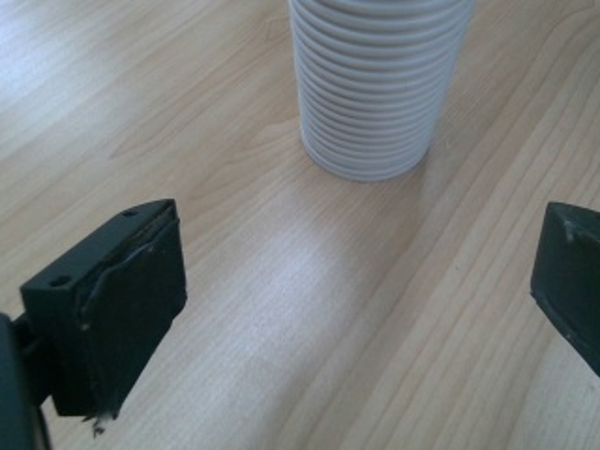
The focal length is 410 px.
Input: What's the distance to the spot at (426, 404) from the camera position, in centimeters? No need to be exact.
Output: Approximately 16 centimeters.
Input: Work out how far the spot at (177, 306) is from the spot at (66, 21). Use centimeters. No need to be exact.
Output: 28 centimeters
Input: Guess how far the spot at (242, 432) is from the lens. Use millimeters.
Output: I'd say 161 millimeters.
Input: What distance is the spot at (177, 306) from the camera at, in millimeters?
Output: Approximately 98 millimeters.
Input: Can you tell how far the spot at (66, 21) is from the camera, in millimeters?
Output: The camera is 291 millimeters from the spot at (66, 21).
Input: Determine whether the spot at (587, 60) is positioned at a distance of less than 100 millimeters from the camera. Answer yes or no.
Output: no
